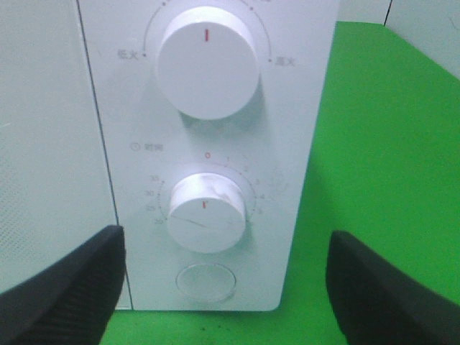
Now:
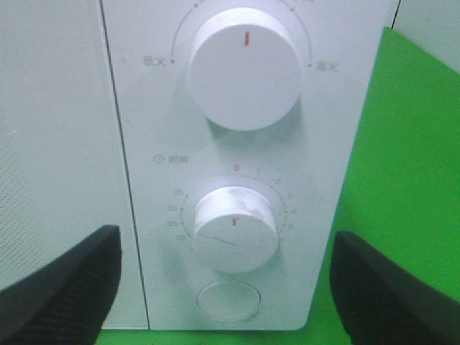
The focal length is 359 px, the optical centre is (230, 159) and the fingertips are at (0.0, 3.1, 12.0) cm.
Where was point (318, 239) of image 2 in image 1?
[285, 223]
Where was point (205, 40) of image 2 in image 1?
[169, 36]
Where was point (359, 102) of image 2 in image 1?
[317, 94]
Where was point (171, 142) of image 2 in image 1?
[146, 131]
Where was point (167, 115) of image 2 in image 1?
[142, 105]
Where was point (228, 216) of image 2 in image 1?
[199, 199]
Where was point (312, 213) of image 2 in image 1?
[279, 198]
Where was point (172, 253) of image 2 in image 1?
[152, 235]
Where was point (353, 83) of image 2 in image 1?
[310, 77]
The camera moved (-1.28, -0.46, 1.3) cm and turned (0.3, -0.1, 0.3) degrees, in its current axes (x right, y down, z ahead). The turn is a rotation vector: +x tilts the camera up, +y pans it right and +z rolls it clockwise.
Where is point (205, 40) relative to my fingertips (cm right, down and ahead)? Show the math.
Match in image 1: (169, 36)
Lens distortion: small
Without the rotation = (169, 36) rotated by (-0.3, 0.1, -0.3) degrees = (169, 38)
Disparity in x = 169 - 205 = -36 px
Pixels from centre = 169 - 230 = -61 px
Depth = (focal length * move right - pixels from centre * move ahead) / disparity = (359 * (-1.28) - (-61) * 1.3) / (-36) = (-459.52 - (-79.3)) / (-36) = -380.22 / (-36) = 10.6 cm
Right of the camera = (x - centre x) * depth / focal length = (205 - 230) * 10.6 / 359 = -0.7 cm
Down from the camera = (y - centre y) * depth / focal length = (40 - 159) * 10.6 / 359 = -3.5 cm
Offset = (right, down, depth) - fingertips = (-0.7, -3.5, 10.6) - (0.0, 3.1, 12.0) = (-0.7, -6.6, -1.4) cm
Would closing now pinch that exact spot? no
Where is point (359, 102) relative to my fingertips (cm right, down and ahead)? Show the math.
Match in image 1: (317, 94)
Lens distortion: small
Without the rotation = (317, 94) rotated by (-0.3, 0.1, -0.3) degrees = (317, 95)
Disparity in x = 317 - 359 = -42 px
Pixels from centre = 317 - 230 = 87 px
Depth = (focal length * move right - pixels from centre * move ahead) / disparity = (359 * (-1.28) - 87 * 1.3) / (-42) = (-459.52 - 113.1) / (-42) = -572.62 / (-42) = 13.6 cm
Right of the camera = (x - centre x) * depth / focal length = (359 - 230) * 13.6 / 359 = 4.9 cm
Down from the camera = (y - centre y) * depth / focal length = (102 - 159) * 13.6 / 359 = -2.2 cm
Offset = (right, down, depth) - fingertips = (4.9, -2.2, 13.6) - (0.0, 3.1, 12.0) = (4.9, -5.3, 1.6) cm
Would closing now pinch that exact spot? no
